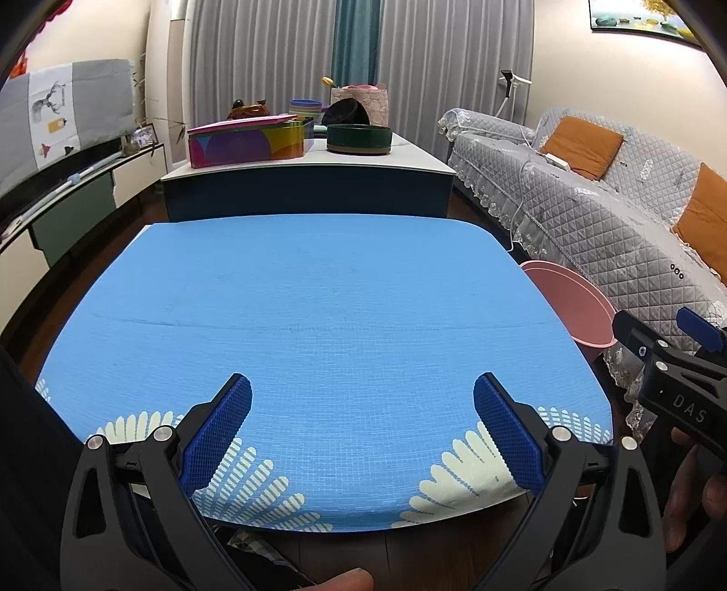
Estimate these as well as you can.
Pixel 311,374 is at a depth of 24.3 cm.
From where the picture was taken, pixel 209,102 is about 166.1 cm away.
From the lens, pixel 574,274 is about 49.3 cm away.
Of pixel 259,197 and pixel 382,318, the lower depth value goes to pixel 382,318.
